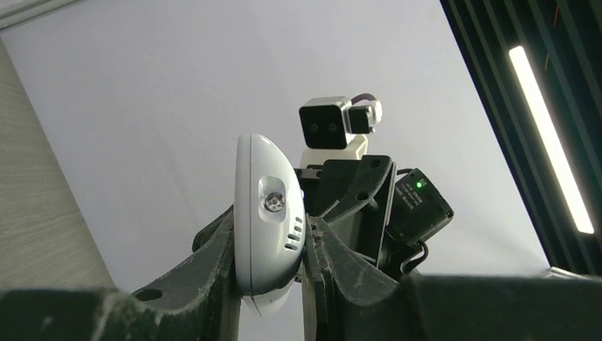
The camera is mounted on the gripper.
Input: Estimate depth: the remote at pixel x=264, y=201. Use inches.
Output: Around 3.9 inches.
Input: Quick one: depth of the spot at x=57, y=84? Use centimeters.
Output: 77.2 centimeters.
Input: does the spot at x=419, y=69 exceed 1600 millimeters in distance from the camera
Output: No
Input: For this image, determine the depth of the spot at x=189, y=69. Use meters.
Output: The camera is 0.814 meters from the spot at x=189, y=69.
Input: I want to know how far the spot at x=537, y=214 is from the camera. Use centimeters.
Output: That's 272.3 centimeters.
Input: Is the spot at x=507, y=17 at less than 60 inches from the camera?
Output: No
